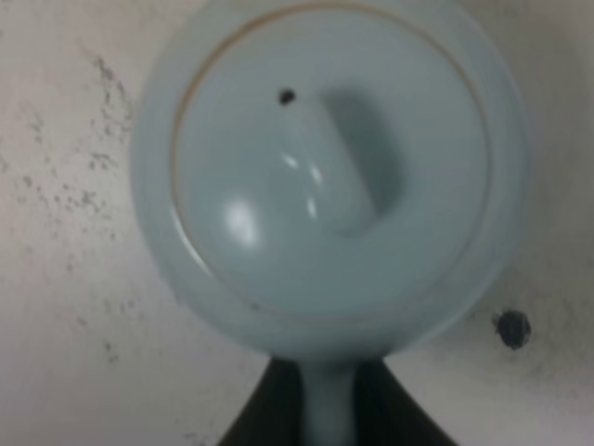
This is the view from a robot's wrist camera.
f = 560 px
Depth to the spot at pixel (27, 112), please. approximately 16.7 cm
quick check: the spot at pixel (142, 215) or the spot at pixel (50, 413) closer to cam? the spot at pixel (142, 215)
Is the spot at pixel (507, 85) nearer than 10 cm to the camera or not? nope
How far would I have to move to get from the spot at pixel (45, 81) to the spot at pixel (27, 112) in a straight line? approximately 1.1 cm
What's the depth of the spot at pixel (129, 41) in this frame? approximately 15.9 cm
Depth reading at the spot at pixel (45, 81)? approximately 16.4 cm
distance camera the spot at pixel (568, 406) approximately 16.7 cm
